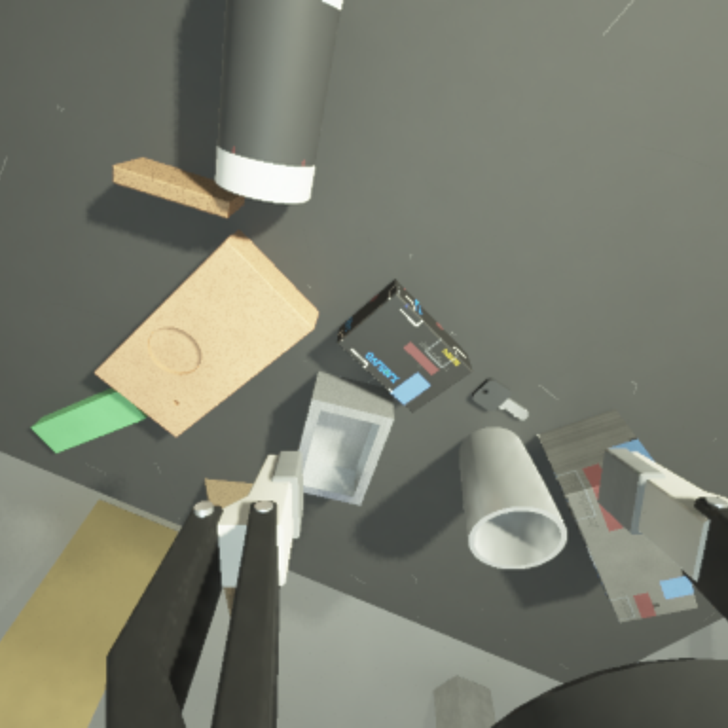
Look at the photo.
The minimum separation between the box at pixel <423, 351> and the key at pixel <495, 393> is 2.3 cm.
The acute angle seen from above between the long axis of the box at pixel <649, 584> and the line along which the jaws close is 61°.
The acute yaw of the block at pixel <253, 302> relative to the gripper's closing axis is 42°.
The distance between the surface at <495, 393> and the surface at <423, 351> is 6.6 cm.
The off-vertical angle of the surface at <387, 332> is 90°.
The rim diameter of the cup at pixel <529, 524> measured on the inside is 4.7 cm.
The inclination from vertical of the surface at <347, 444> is 90°.
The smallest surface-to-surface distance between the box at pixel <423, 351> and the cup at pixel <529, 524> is 5.1 cm.
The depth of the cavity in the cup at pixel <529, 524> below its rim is 6.6 cm.
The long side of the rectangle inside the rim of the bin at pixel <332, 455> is 6.5 cm.
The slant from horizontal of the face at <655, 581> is 0°.
